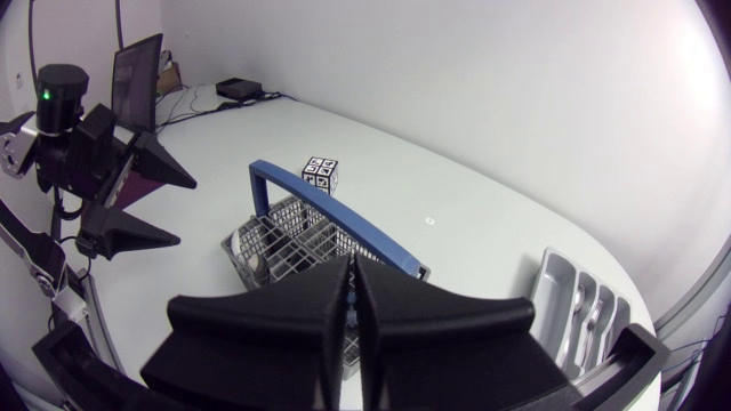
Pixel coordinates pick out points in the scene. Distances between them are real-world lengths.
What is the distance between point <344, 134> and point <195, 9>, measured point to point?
Estimated: 1462 millimeters.
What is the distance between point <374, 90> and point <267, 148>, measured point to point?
Estimated: 365 millimeters.
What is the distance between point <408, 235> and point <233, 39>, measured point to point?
Estimated: 1257 millimeters.
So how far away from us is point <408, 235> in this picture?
Estimated at 480 millimeters.
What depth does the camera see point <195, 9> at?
Somewhere near 1128 millimeters.
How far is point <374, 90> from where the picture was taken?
760 millimeters from the camera.
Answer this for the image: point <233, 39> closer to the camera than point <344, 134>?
No
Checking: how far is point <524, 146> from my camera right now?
The camera is 556 millimeters from point <524, 146>.
